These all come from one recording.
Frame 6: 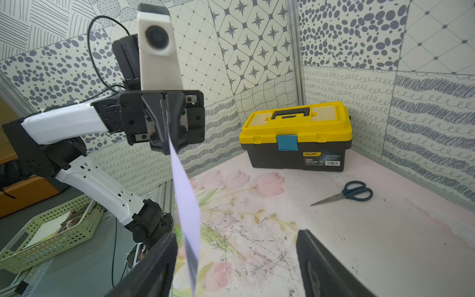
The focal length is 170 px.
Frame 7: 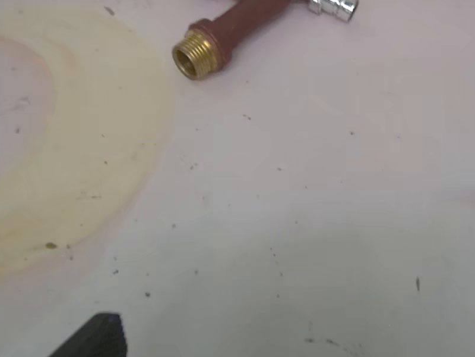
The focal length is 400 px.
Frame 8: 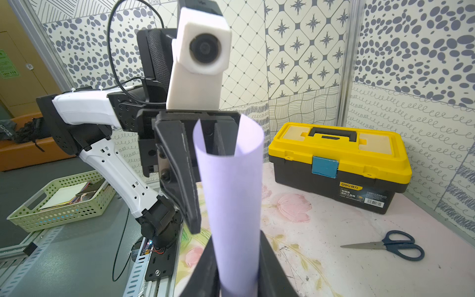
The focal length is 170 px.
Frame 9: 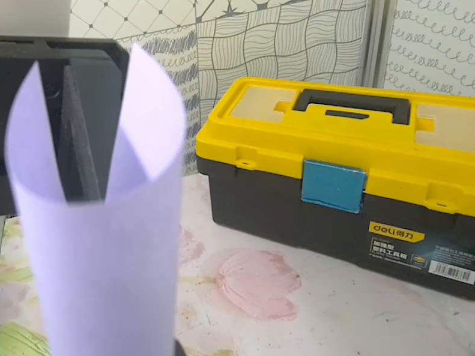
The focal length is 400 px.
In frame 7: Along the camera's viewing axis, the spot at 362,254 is 17.6 cm out.
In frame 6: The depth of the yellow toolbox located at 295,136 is 52.9 cm.
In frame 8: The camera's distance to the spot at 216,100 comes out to 17.2 cm.
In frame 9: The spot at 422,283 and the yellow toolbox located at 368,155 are 18.1 cm apart.
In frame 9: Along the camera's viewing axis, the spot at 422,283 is 60.3 cm out.
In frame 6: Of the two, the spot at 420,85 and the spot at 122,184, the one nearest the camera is the spot at 420,85.
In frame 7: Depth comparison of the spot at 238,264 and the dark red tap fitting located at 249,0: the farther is the dark red tap fitting located at 249,0.
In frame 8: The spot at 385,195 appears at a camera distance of 43.9 cm.
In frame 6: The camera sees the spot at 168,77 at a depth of 20.6 cm.
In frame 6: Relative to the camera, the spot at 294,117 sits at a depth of 57.2 cm.
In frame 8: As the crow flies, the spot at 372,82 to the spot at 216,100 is 68.6 cm.
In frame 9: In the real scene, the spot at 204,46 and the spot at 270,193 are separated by 27.7 cm, point to point.
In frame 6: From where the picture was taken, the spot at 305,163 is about 59.2 cm away.
